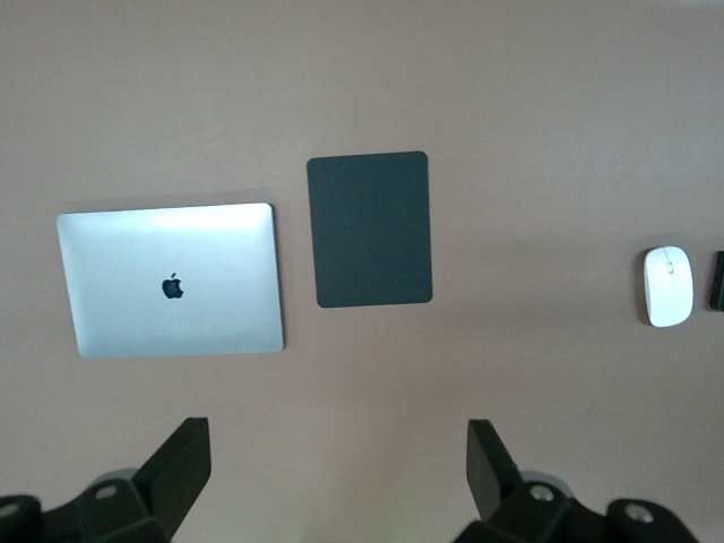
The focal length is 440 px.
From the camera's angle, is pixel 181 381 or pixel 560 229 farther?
pixel 181 381

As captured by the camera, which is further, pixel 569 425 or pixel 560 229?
pixel 569 425

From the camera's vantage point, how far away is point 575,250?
0.609m

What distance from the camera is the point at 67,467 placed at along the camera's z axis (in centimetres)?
68.2

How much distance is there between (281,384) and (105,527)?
1.888ft

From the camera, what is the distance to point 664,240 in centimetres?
60.4

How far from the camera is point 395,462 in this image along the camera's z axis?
67.0 cm

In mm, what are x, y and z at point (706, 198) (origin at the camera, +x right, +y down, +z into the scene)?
(465, -106, 593)

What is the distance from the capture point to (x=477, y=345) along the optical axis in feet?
2.082

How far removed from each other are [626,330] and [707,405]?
0.571 feet

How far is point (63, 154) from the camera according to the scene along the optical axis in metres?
0.600

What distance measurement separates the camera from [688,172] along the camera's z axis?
588 millimetres

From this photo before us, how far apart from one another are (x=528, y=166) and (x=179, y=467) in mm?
576

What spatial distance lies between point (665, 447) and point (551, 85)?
557 mm

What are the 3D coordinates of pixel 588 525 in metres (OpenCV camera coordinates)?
(0.051, 0.057, 0.100)

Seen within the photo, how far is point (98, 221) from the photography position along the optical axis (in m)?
0.606

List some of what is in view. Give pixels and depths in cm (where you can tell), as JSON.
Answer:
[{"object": "mouse", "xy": [668, 287], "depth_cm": 58.7}, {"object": "phone", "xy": [717, 281]}]
